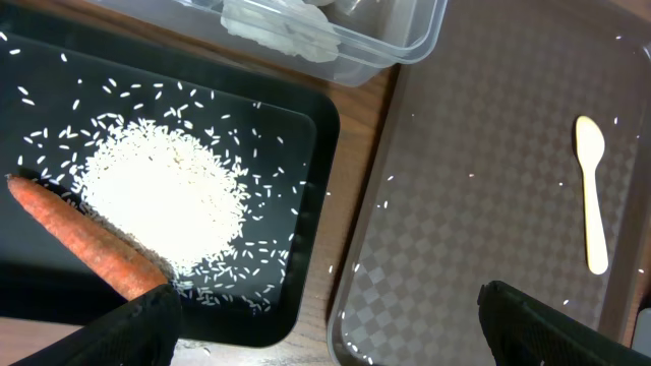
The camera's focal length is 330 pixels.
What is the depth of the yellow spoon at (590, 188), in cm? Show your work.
Physical size ≈ 15.9 cm
Edge pixels: (589, 118), (593, 272)
Size in the image = √((593 − 589)² + (272 − 118)²) = 154 px
Depth = focal length × physical size / size in the image = 330 × 15.9 / 154 = 34.1 cm
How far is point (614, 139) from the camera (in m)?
0.34
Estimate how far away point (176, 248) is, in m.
0.25
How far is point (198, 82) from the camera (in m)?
0.25
